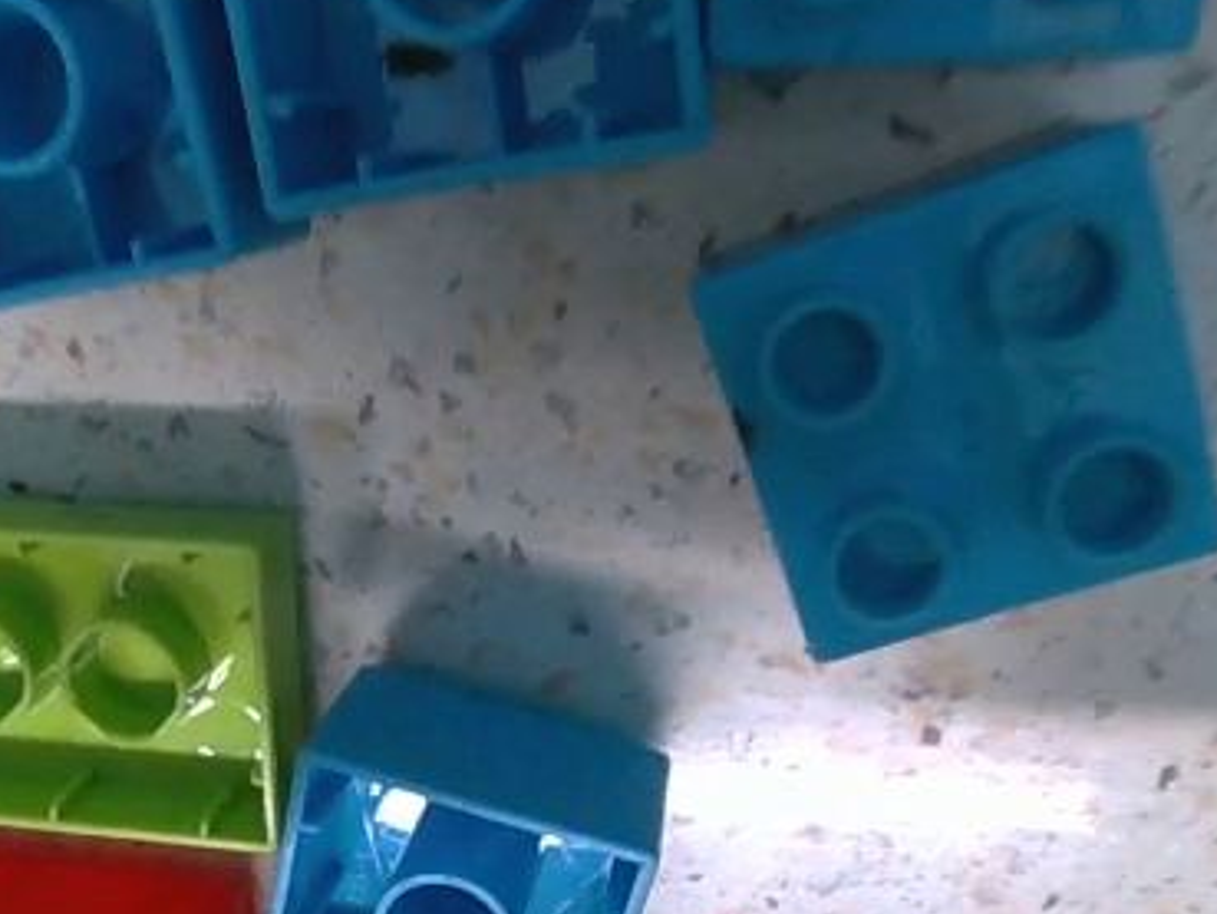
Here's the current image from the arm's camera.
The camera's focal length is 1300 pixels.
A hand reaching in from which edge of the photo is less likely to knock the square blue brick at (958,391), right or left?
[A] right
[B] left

B

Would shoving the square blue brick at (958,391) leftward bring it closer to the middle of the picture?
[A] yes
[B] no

A

